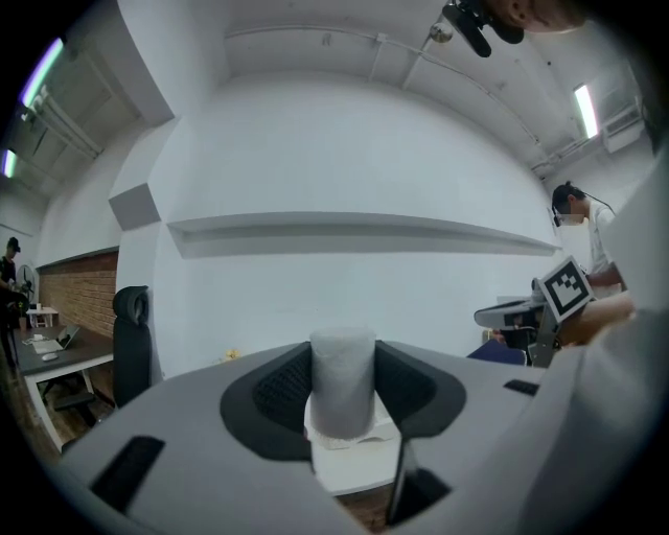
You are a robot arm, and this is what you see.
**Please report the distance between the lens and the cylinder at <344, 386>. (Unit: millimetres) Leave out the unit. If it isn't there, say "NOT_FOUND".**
94

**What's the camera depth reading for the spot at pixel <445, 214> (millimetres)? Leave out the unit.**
769

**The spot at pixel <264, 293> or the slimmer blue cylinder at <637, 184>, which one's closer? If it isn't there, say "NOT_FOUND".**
NOT_FOUND

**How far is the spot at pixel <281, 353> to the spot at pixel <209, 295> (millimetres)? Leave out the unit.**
846

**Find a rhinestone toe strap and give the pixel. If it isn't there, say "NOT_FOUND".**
NOT_FOUND

